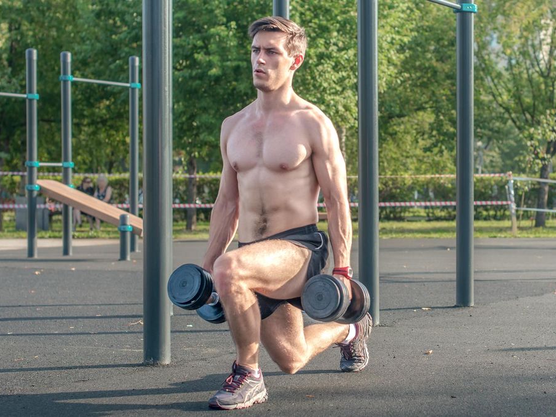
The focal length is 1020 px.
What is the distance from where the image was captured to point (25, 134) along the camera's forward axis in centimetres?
3087

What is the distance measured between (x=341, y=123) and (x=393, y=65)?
5491 millimetres

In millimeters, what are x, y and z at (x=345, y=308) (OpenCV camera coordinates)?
(307, 455, 4655)

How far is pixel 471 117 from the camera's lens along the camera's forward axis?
8911mm

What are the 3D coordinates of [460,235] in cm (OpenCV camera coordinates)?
(159, 23, 895)

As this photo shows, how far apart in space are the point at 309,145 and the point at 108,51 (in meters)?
23.6

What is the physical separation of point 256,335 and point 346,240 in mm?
652

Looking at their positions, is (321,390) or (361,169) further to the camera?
(361,169)

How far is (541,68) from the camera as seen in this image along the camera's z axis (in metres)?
29.1

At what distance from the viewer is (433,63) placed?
30.7 meters

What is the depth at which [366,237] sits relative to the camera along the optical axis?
7.95 metres

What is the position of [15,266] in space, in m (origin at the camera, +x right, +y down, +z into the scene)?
(-3.67, 0.81, 14.28)

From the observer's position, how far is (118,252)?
17465 millimetres

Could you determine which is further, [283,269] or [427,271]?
[427,271]

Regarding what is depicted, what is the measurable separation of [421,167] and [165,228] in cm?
3645

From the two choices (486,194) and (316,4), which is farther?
(486,194)

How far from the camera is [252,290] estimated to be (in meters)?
4.76

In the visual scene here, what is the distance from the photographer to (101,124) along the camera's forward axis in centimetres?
3090

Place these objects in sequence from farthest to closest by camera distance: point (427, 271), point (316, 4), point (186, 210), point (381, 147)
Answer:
1. point (381, 147)
2. point (186, 210)
3. point (316, 4)
4. point (427, 271)

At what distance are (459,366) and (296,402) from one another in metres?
1.35

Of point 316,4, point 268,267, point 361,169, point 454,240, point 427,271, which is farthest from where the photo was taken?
point 316,4

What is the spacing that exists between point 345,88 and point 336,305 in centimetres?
2169

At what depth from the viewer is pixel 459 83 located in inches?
353
